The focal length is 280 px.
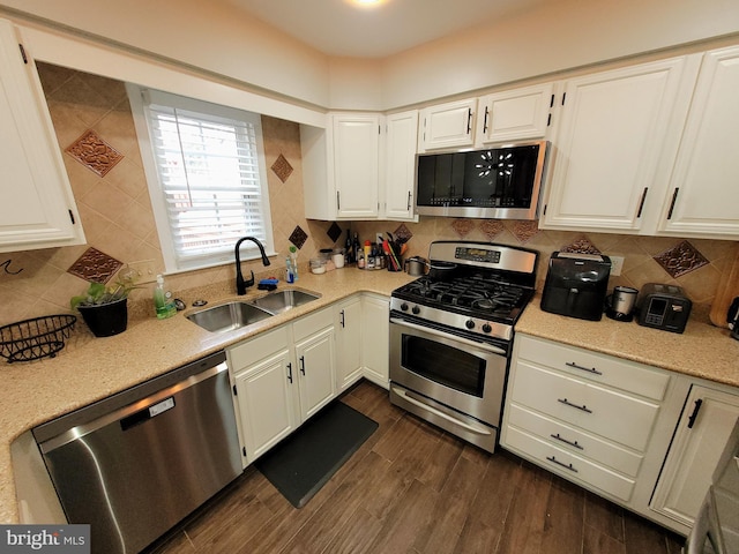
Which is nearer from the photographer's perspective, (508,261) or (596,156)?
(596,156)

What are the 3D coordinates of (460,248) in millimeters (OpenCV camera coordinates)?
(711, -222, 2227)

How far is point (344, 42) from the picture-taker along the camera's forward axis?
1842 mm

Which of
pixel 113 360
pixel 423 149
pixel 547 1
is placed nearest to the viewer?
pixel 113 360

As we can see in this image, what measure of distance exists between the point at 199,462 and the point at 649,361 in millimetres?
2109

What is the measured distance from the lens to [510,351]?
1576 millimetres

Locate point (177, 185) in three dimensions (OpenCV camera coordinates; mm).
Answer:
(-1163, -555, 1717)

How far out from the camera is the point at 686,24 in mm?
1212

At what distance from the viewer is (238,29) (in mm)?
1543

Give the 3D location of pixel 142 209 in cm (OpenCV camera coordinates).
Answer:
(-128, -38, 159)

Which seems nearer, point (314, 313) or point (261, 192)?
point (314, 313)

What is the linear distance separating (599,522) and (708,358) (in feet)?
3.15

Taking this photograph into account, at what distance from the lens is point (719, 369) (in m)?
1.14

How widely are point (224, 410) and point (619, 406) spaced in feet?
6.29

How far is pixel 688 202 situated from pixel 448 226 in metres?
1.32

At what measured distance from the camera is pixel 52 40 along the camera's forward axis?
1086 mm

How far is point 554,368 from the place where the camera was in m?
1.48

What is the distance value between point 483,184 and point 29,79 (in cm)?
209

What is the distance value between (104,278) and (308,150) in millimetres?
1598

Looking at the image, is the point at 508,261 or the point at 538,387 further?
the point at 508,261

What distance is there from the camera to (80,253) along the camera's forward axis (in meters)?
1.43

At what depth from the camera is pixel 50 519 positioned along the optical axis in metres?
0.91

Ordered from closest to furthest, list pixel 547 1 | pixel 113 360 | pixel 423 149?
1. pixel 113 360
2. pixel 547 1
3. pixel 423 149
